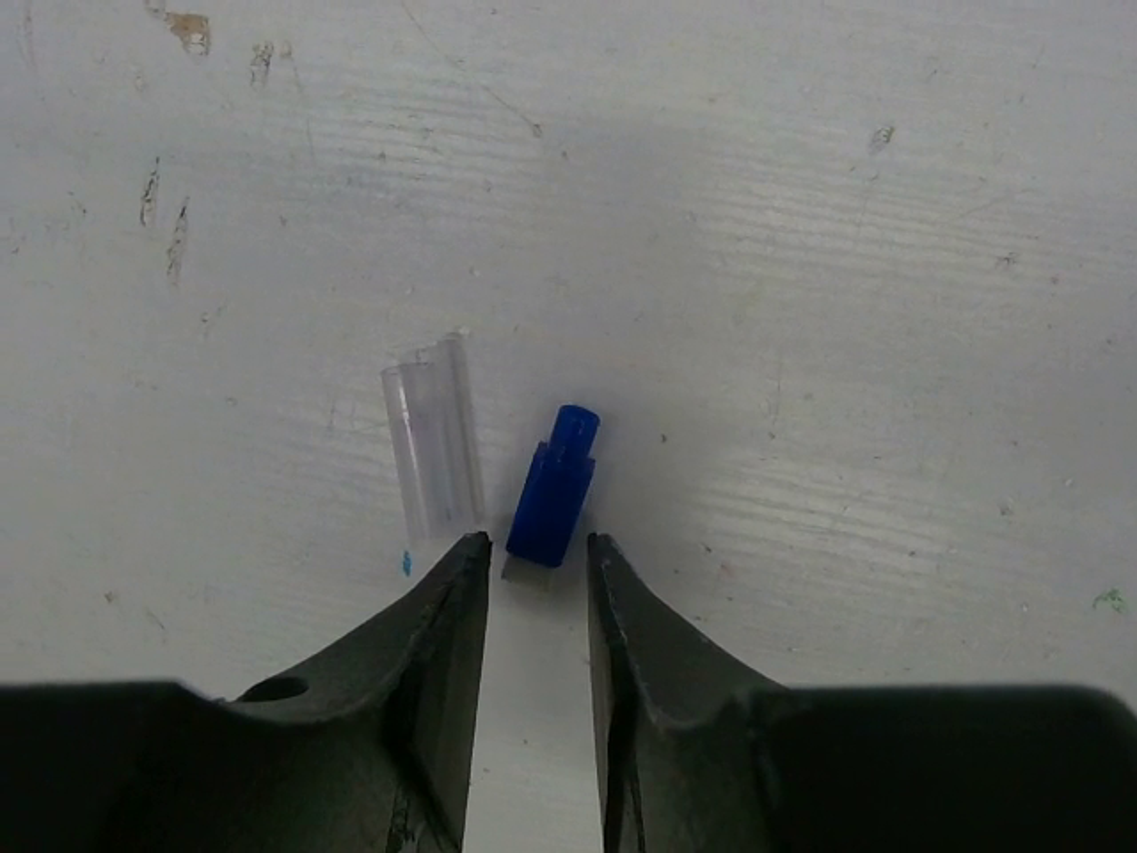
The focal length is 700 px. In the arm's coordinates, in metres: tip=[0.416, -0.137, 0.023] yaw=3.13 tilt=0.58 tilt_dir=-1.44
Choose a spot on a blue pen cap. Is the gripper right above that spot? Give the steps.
Blue pen cap: at (553, 489)
Going straight down, the gripper lands at: (543, 541)
Offset right in the picture: about 0.002 m
Offset up in the picture: about 0.012 m
Picture right, in the arm's axes = (cos(yaw), sin(yaw)) = (cos(3.13), sin(3.13)) = (-1.000, 0.012)
Picture up, in the arm's axes = (-sin(yaw), cos(yaw)) = (-0.012, -1.000)
Move = offset right * picture right + offset up * picture up = 0.002 * (-1.000, 0.012) + 0.012 * (-0.012, -1.000) = (-0.002, -0.012) m
Target = tip + move = (0.416, -0.137) + (-0.002, -0.012) = (0.414, -0.149) m
Length of the move = sqrt((-0.002)^2 + (-0.012)^2) = 0.012 m
Lined up (within 0.02 m)? 0.012 < 0.02, so yes
